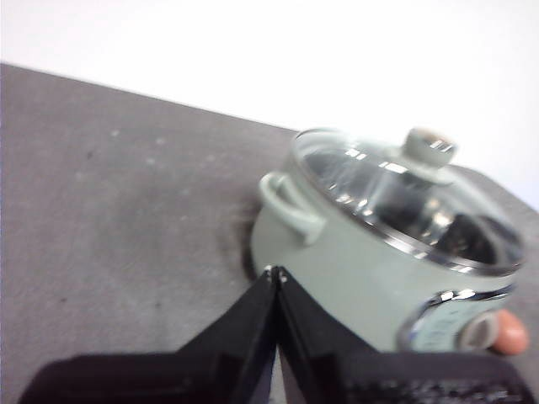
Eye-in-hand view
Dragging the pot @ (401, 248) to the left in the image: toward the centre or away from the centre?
Toward the centre
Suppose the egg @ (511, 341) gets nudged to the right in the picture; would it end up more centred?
No
